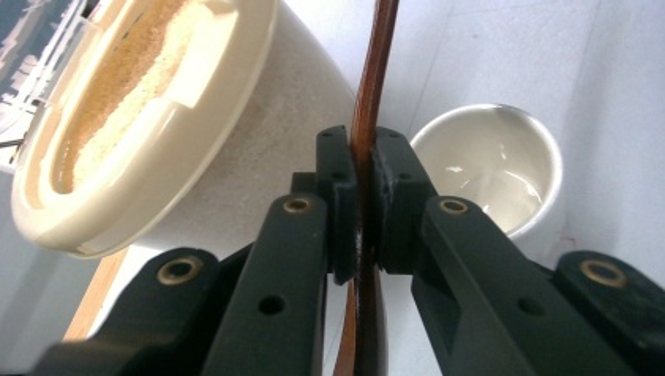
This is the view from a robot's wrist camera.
Operator: What's the straight distance from the surface at (422, 256) over to the wooden spoon handle at (364, 100)?
Robot: 0.046 meters
Operator: Which is further into the scene, the wooden spoon handle at (364, 100) or the surface at (155, 191)?
Robot: the surface at (155, 191)
Operator: How far is the surface at (70, 225) from me, looking through this camera?
Robot: 0.136 meters
